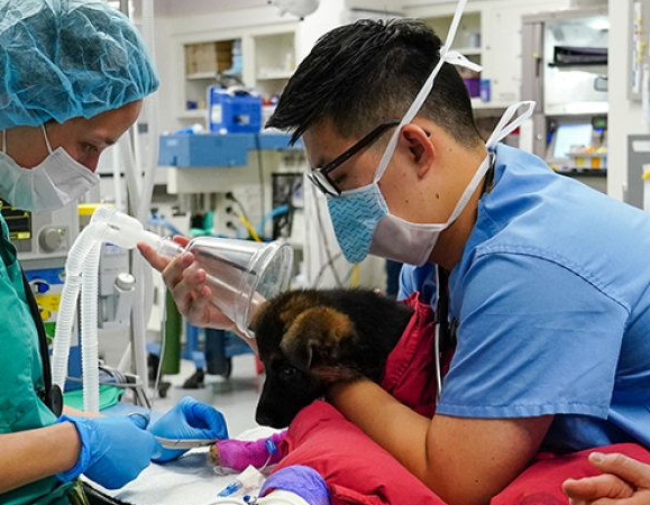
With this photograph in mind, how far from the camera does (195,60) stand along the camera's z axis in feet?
33.6

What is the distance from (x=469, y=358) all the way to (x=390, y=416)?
170 millimetres

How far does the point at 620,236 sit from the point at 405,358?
1.24 feet

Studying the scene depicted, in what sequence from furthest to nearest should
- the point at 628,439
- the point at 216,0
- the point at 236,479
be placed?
the point at 216,0 > the point at 236,479 > the point at 628,439

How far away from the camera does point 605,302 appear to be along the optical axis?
50.8 inches

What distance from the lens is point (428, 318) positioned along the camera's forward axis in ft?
5.14

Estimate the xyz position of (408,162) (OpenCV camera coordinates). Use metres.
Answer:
(0.12, -0.13, 1.48)

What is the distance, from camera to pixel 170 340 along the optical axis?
5.67 meters

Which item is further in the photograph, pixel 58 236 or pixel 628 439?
pixel 58 236

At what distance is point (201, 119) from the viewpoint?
10.3 m

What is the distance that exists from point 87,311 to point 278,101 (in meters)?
0.55

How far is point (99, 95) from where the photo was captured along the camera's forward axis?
1426 millimetres

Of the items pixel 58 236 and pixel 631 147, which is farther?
pixel 631 147

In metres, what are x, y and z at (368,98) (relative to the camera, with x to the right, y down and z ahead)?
(0.06, -0.23, 1.48)

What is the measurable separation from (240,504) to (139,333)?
1173 millimetres

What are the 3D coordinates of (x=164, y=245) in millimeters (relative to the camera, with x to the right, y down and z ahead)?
(-285, -13, 1775)

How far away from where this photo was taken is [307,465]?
1322mm

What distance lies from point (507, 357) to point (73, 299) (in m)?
0.88

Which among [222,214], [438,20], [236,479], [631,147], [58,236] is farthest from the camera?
[438,20]

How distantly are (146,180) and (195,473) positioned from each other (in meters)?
0.92

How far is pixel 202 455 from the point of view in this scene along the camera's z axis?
5.69 feet

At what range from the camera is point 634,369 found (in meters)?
1.32

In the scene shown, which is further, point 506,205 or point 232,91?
point 232,91
